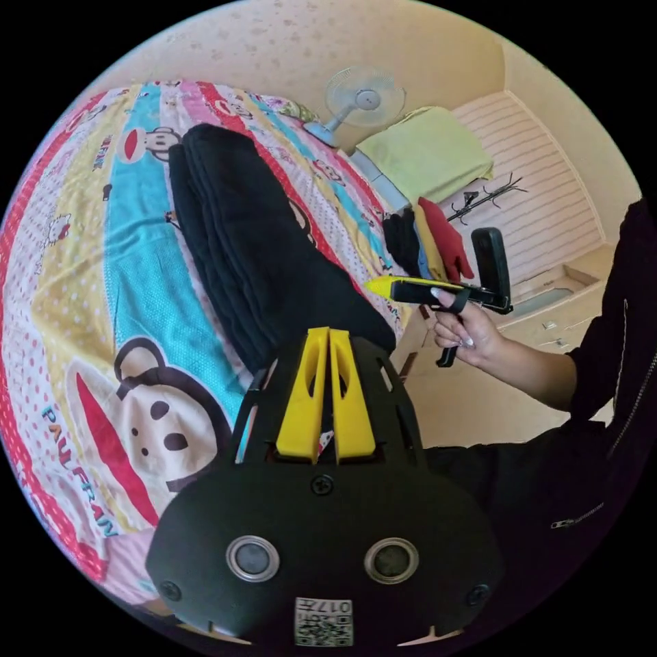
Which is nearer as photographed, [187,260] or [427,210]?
[187,260]

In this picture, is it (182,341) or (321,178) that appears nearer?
(182,341)

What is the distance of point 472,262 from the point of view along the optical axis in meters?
1.903

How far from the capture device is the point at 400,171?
5.095 feet

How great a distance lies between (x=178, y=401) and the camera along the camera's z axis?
6.08 inches

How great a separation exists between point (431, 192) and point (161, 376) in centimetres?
247.0

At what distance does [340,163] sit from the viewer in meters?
0.857

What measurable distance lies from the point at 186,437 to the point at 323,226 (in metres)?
0.550

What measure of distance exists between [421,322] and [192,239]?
2935 millimetres

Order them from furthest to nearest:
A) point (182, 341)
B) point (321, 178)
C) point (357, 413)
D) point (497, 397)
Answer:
1. point (497, 397)
2. point (321, 178)
3. point (182, 341)
4. point (357, 413)

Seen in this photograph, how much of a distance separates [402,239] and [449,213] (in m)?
1.726

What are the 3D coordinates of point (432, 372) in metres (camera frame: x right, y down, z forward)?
(0.912, 0.330, 1.562)

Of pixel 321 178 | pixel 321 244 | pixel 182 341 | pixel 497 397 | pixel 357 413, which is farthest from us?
pixel 497 397

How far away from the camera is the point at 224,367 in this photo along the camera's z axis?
20.4 cm

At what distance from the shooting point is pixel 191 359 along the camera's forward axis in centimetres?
18.0

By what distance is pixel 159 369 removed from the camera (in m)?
0.156

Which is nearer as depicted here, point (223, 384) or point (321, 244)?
point (223, 384)

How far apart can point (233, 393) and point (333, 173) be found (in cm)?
98.2

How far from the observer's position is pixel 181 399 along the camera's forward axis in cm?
15.8

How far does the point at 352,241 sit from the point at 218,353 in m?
0.527

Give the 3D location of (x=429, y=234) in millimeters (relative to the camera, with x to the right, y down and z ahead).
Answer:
(421, -428, 692)

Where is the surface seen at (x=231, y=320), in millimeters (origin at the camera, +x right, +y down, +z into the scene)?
(-118, -18, 213)

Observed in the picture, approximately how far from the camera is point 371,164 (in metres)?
1.660
